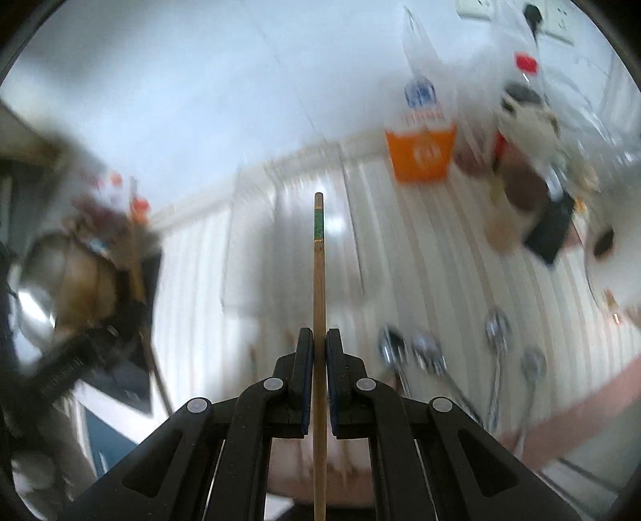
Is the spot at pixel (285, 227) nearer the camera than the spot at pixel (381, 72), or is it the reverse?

the spot at pixel (381, 72)

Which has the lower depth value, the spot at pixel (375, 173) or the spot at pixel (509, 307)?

the spot at pixel (509, 307)

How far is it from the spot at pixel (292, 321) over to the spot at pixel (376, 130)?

328 mm

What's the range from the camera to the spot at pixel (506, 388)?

214 mm

